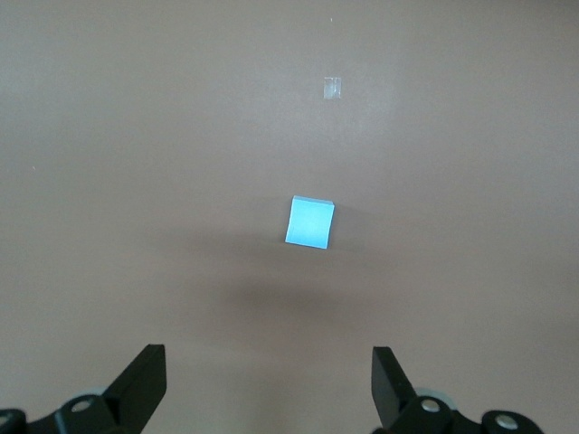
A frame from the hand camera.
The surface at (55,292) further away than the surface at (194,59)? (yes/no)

yes

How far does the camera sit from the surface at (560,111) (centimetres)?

~49.2 cm

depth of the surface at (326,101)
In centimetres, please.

~50.1 cm

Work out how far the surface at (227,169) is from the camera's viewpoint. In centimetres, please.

~52.6 cm

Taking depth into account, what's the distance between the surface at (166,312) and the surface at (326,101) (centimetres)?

~41.4 cm

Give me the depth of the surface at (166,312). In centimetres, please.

~56.9 cm

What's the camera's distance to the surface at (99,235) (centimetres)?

~55.2 cm

